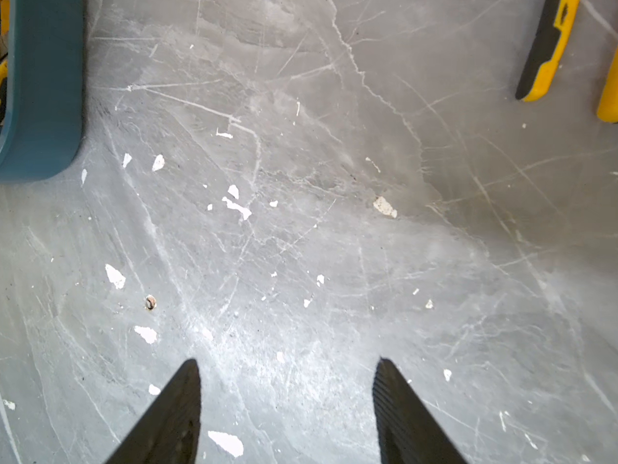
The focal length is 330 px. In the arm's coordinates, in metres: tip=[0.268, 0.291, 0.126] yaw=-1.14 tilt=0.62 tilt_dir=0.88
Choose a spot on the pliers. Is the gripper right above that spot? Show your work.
Pliers: pixel (556, 31)
Going straight down, the gripper lands at: (337, 293)
Gap right in the picture ≈ 0.115 m
Gap up in the picture ≈ 0.133 m
Picture right, in the arm's axes = (cos(yaw), sin(yaw)) = (cos(-1.14), sin(-1.14)) = (0.418, -0.909)
Picture up, in the arm's axes = (-sin(yaw), cos(yaw)) = (0.909, 0.418)
Move = gap right * picture right + gap up * picture up = 0.115 * (0.418, -0.909) + 0.133 * (0.909, 0.418) = (0.169, -0.049) m
Target = tip + move = (0.268, 0.291) + (0.169, -0.049) = (0.437, 0.242) m
Length of the move = sqrt(0.169^2 + (-0.049)^2) = 0.176 m
Lined up (within 0.02 m)? 0.176 >= 0.02, so no
